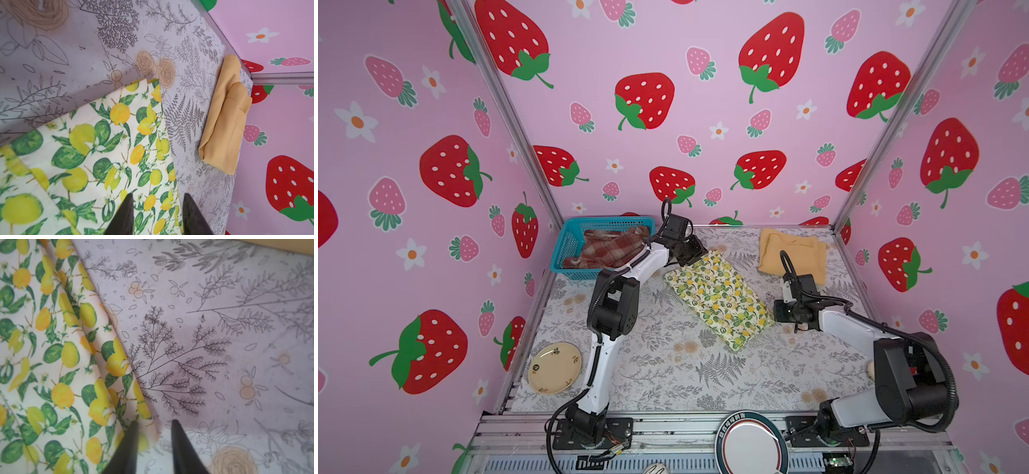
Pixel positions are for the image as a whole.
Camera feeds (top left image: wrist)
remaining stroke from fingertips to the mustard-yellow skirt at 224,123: 21 cm
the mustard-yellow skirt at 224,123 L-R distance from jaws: Right by 14 cm
